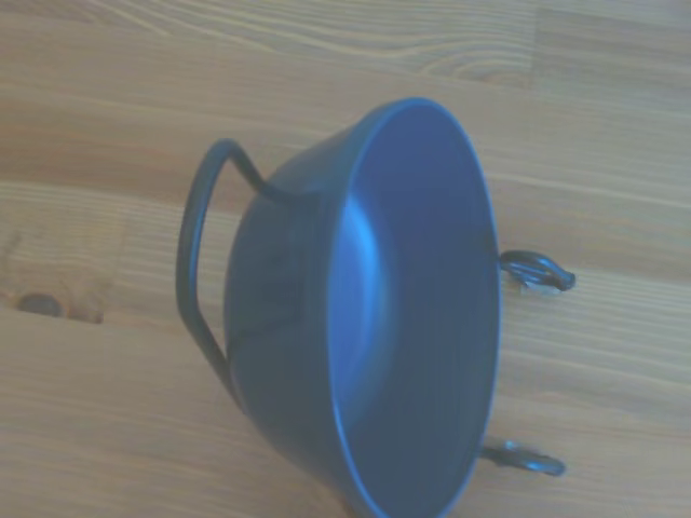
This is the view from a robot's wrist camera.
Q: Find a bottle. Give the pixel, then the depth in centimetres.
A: I can't answer that: there isn't a bottle in the photo.
Q: Has the point at (x=276, y=250) got more than 40 cm of space between it and the camera?
A: nope
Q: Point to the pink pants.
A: I'd need a view that shows the pink pants, and this one doesn't.
